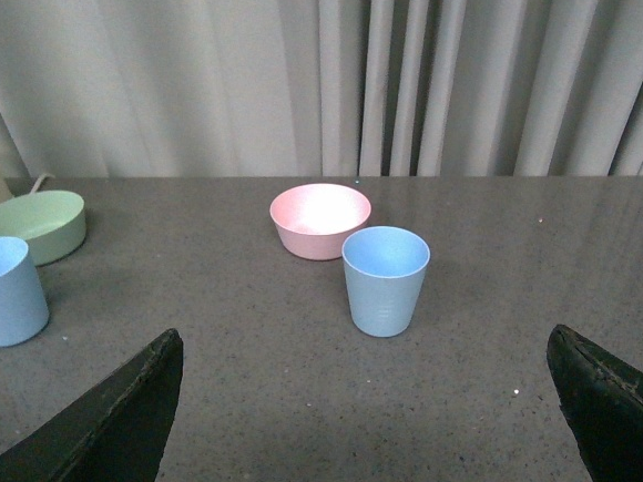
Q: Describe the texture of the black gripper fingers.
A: Fine diagonal ridges
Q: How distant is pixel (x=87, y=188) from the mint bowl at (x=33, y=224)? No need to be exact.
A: 120 mm
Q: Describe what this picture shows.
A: Light blue cups, a pink bowl and a pale green bowl sit on a dark grey surface in front of a whitish curtain, with black gripper fingers at the lower edges.
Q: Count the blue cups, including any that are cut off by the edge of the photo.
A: There are two blue cups.
